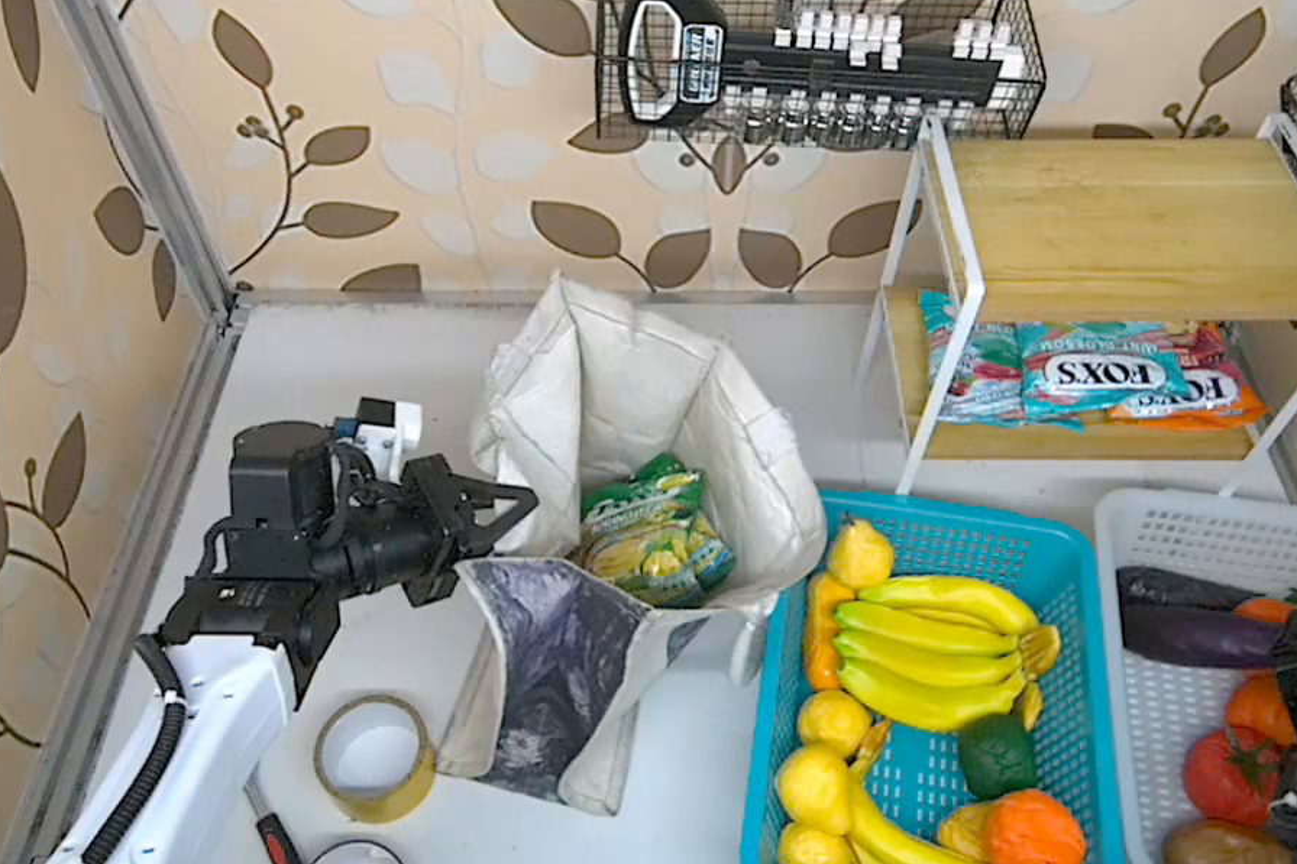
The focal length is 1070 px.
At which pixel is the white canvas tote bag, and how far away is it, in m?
(678, 505), 0.911 m
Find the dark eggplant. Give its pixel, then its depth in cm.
(1137, 586), 94.8 cm
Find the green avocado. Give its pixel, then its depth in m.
(996, 757), 0.828 m
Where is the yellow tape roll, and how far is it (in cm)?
(401, 805), 86.8 cm
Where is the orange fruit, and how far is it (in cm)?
(1032, 838), 75.7 cm
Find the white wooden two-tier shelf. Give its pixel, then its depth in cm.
(1045, 297), 77.5 cm
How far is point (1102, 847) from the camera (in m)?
0.755
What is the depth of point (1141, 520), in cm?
94.4
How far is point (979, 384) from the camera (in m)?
0.901
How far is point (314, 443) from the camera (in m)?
0.650
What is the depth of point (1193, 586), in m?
0.949
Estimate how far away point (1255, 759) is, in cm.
82.8
